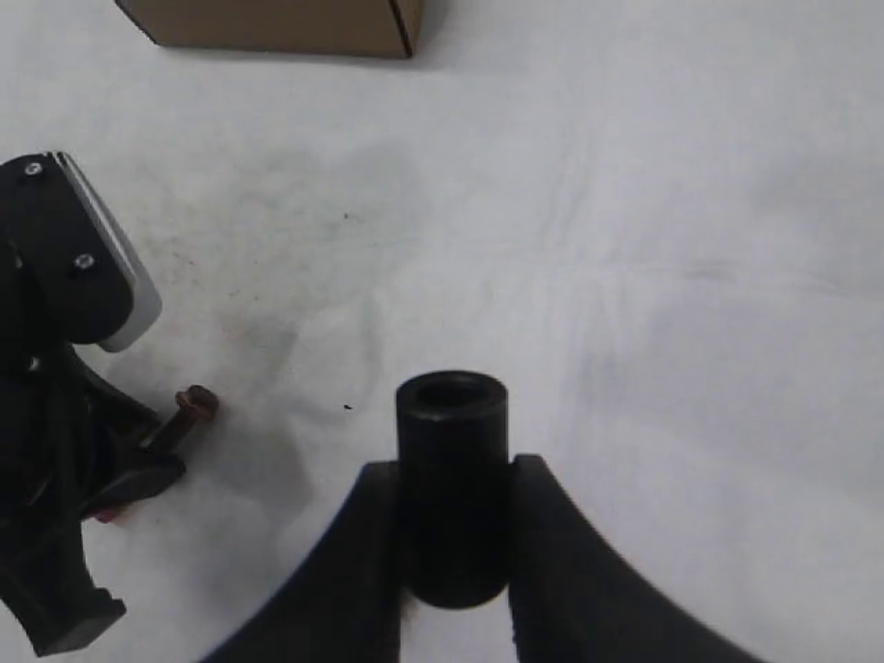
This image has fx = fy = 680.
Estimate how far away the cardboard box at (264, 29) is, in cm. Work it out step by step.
Physical size ~ 14.5 cm
Edge pixels: (141, 29), (419, 29)
Size in pixels = 419 - 141 = 278 px
Depth = focal length * physical size / size in pixels = 680 * 14.5 / 278 = 35.5 cm
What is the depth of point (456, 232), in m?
0.323
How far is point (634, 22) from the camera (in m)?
0.334
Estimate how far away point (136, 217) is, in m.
0.352
